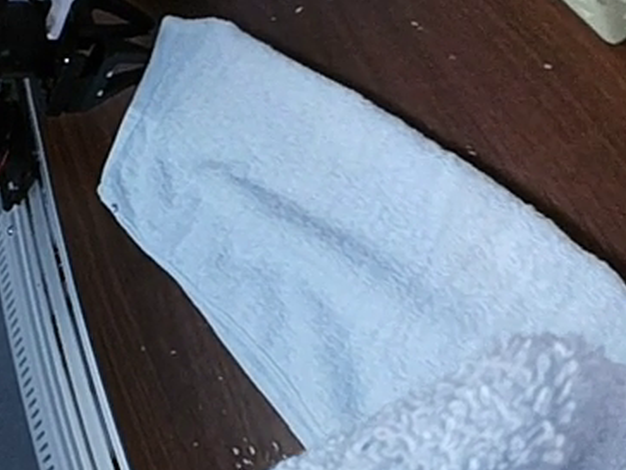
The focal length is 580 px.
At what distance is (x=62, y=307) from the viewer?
0.473 meters

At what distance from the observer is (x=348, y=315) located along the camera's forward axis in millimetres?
302

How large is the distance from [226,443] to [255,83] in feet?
0.752

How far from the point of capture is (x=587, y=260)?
0.758 ft

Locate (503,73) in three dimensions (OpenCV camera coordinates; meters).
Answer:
(0.097, -0.082, 0.279)

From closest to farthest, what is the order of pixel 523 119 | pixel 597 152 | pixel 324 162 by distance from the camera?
pixel 597 152 < pixel 523 119 < pixel 324 162

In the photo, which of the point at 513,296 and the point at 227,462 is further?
the point at 227,462

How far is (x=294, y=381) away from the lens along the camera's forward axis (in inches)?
12.47

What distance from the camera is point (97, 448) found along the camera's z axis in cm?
41.5

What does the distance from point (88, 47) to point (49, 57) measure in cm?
2.9

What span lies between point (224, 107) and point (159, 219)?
0.300ft

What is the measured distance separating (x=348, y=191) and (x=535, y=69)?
0.119 m

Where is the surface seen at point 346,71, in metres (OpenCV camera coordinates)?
(0.021, -0.096, 0.336)

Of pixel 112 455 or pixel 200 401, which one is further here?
pixel 112 455

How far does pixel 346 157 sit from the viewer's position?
32.0cm

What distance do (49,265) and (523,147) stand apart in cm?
41.7

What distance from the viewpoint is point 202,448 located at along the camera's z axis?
35.3 cm

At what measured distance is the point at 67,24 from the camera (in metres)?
0.346

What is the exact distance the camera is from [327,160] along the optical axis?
1.072ft

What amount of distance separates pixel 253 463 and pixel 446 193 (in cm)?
19.0

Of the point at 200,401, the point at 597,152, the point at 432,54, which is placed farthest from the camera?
the point at 200,401

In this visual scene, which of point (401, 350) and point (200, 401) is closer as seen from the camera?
point (401, 350)

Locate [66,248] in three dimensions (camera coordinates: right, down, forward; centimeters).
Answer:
(-21.7, 1.0, 48.3)
